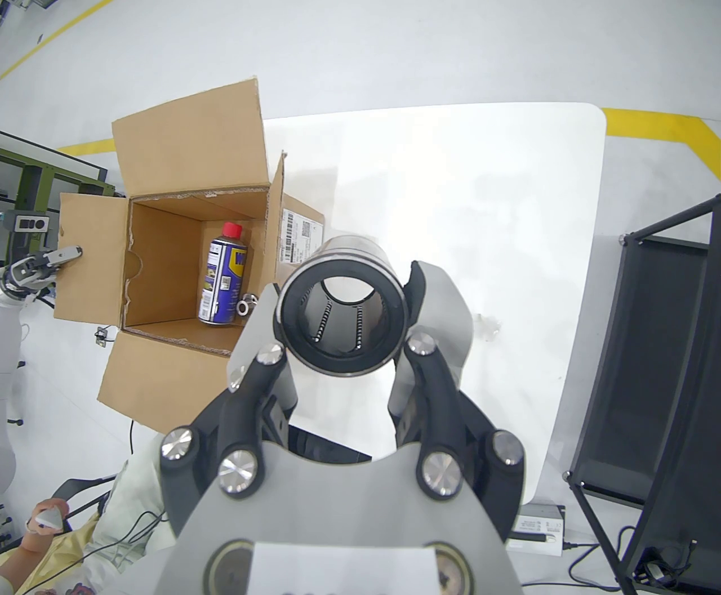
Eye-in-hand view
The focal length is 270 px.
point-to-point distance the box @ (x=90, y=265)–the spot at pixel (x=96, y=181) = 68.2 inches
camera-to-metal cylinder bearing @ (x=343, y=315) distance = 5.8 inches
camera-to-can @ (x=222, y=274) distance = 19.5 inches
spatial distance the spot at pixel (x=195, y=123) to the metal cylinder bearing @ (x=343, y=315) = 14.4 inches
